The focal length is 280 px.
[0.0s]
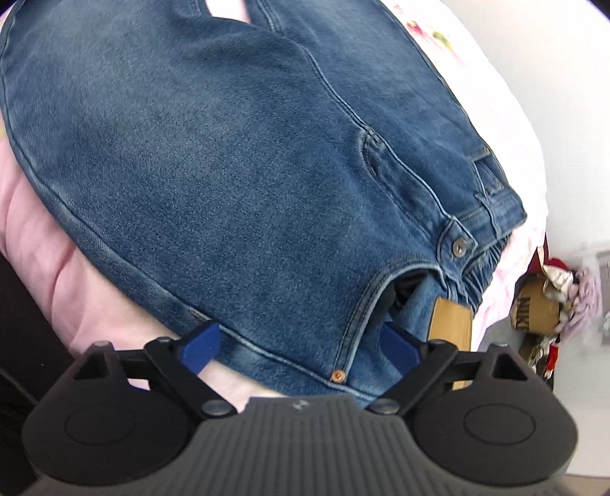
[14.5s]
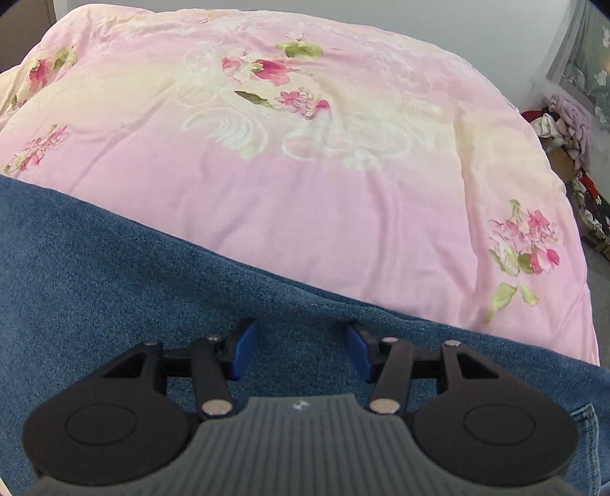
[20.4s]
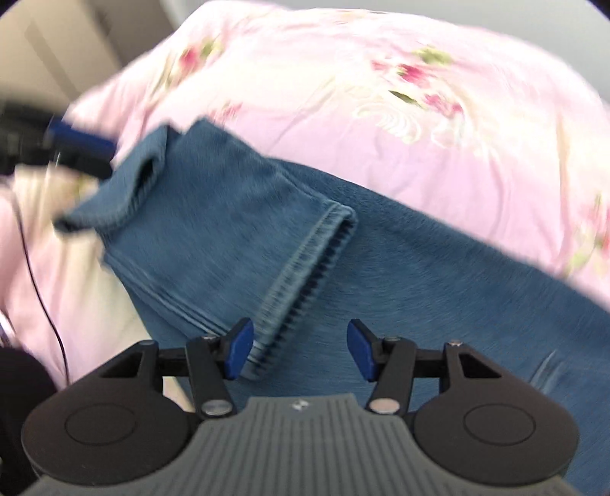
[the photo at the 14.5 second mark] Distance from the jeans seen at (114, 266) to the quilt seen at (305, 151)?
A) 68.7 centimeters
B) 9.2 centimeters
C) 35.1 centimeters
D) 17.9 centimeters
D
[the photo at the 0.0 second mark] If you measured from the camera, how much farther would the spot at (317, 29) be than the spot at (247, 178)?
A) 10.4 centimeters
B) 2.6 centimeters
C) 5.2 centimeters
C
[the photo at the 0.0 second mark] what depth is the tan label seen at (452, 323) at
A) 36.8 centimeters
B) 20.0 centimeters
B
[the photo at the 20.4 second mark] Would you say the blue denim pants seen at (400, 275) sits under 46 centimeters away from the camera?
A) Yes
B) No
A
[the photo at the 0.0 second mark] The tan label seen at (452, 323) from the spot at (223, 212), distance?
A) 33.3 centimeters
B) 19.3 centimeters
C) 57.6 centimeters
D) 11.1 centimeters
B
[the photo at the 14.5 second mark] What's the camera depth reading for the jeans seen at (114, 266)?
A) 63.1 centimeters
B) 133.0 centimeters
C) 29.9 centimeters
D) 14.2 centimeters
D
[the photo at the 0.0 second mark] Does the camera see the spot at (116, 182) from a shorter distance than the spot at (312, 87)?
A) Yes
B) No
A
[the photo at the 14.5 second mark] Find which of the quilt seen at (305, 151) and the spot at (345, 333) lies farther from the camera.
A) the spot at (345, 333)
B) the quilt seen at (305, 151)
B
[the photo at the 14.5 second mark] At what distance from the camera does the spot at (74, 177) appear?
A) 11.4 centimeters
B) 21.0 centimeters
B
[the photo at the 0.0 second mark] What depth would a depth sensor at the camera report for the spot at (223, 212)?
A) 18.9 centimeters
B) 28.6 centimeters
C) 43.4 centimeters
A
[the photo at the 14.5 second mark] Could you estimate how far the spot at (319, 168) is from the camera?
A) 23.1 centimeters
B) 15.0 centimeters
A
